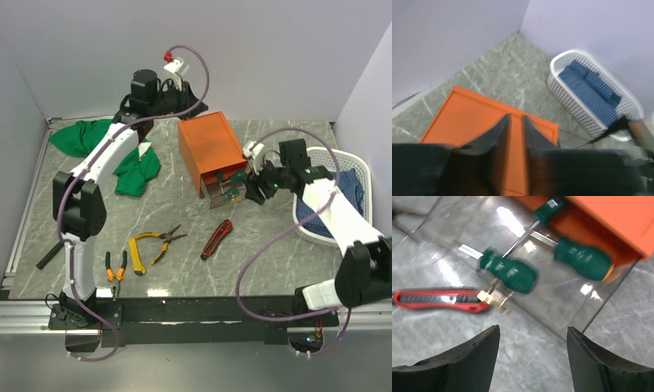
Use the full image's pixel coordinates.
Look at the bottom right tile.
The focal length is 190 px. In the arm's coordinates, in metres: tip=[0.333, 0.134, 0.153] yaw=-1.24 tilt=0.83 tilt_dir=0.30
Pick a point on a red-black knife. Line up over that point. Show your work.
Red-black knife: pixel (437, 300)
Where the gripper would land: (533, 314)
Offset right in the image ≈ -0.142 m
Offset up in the image ≈ 0.023 m
Image right, in the arm's axes = (cos(yaw), sin(yaw)) = (cos(-1.24), sin(-1.24)) = (0.325, -0.946)
Image up, in the arm's axes = (-sin(yaw), cos(yaw)) = (0.946, 0.325)
Move = offset right * image right + offset up * image up = -0.142 * (0.325, -0.946) + 0.023 * (0.946, 0.325) = (-0.024, 0.142) m
Target = tip + move = (0.333, 0.134) + (-0.024, 0.142) = (0.309, 0.276) m
Distance to move = sqrt((-0.024)^2 + 0.142^2) = 0.144 m
Already lined up (within 0.02 m)? 0.144 >= 0.02, so no
